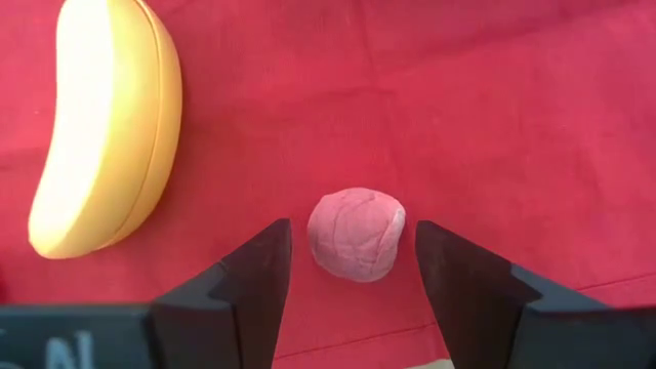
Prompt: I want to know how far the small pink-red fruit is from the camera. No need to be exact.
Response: 0.11 m

